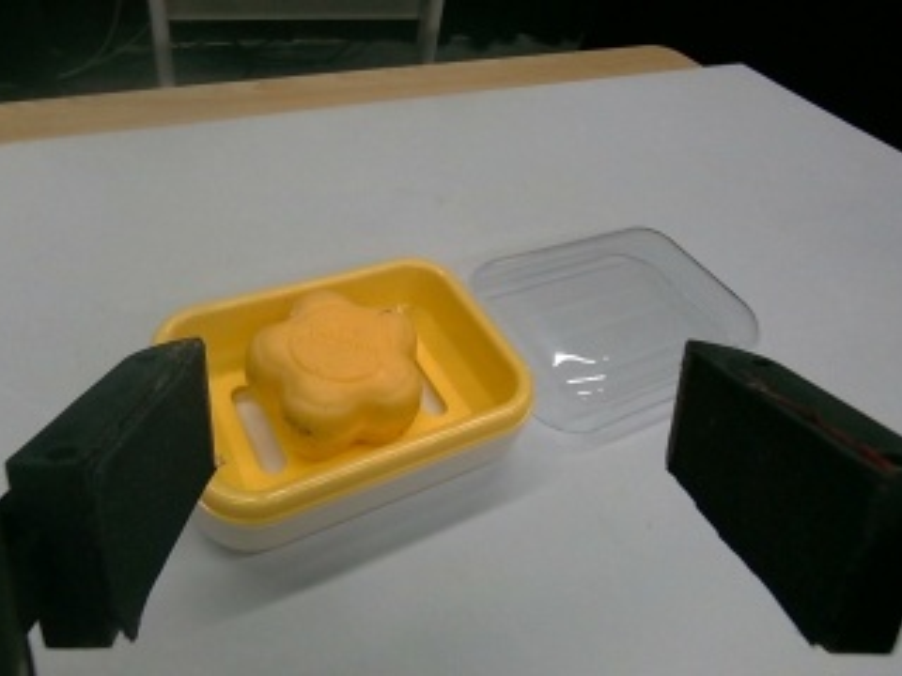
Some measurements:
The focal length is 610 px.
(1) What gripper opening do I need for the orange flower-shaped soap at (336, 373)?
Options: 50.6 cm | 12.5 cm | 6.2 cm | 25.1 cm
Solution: 6.2 cm
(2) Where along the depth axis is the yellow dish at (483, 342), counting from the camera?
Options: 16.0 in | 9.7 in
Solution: 9.7 in
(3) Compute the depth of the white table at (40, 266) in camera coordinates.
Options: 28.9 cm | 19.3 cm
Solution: 28.9 cm
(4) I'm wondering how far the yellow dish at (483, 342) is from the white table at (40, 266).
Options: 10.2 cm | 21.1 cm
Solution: 21.1 cm
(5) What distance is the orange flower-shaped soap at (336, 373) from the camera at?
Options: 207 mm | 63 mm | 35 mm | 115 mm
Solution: 207 mm
